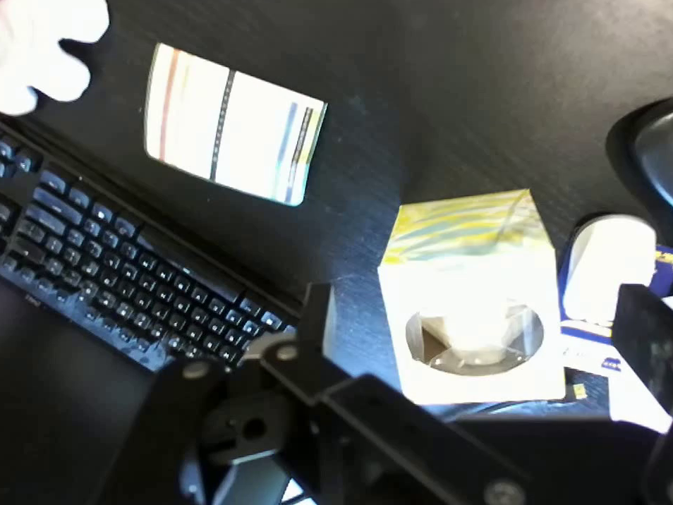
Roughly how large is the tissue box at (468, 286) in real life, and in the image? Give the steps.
True size: about 15.9 cm
Opposite edges: (461, 198), (478, 401)
Size in the image = sqrt((478 - 461)^2 + (401 - 198)^2) = 204 px
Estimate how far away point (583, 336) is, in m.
0.470
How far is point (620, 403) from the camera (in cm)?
49.7
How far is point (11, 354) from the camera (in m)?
0.586
